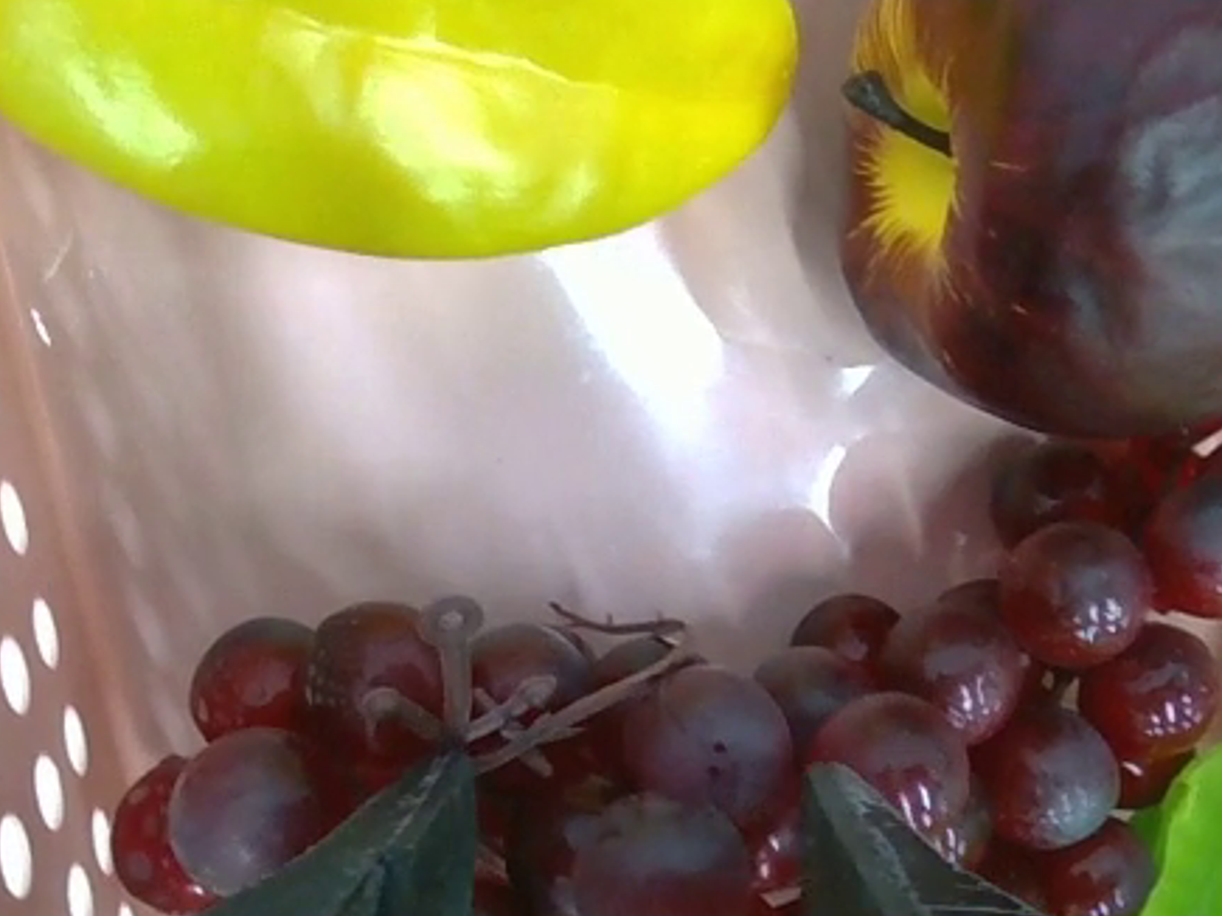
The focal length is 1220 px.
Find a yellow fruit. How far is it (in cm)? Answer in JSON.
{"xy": [422, 110], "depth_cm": 11.8}
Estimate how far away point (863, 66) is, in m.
0.152
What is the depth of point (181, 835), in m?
0.146
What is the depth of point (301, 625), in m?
0.165
